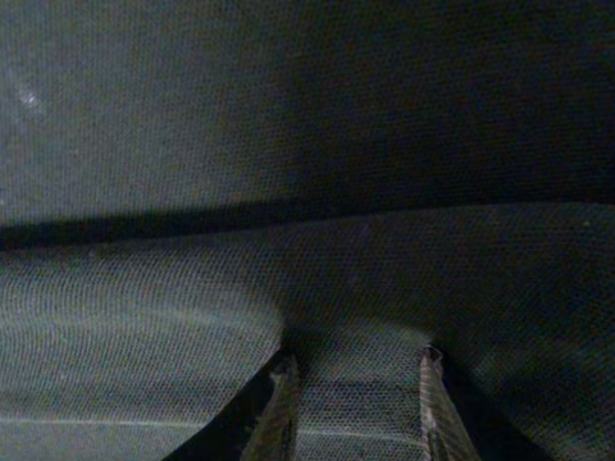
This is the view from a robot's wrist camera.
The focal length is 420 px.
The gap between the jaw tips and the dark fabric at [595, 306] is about 52 mm.
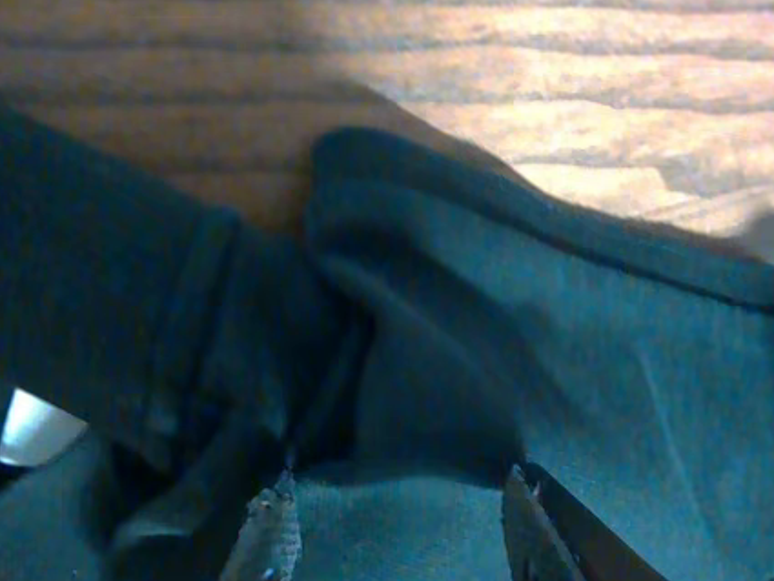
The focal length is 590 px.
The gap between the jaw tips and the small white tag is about 76 mm.
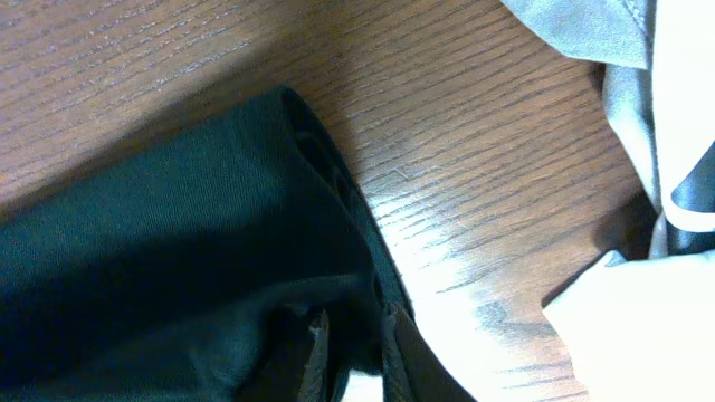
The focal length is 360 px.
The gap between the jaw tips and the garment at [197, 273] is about 91 mm.
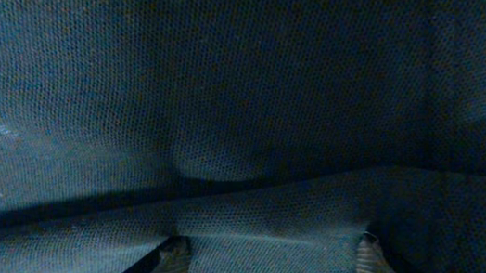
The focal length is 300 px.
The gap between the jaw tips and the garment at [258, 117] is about 45 mm.
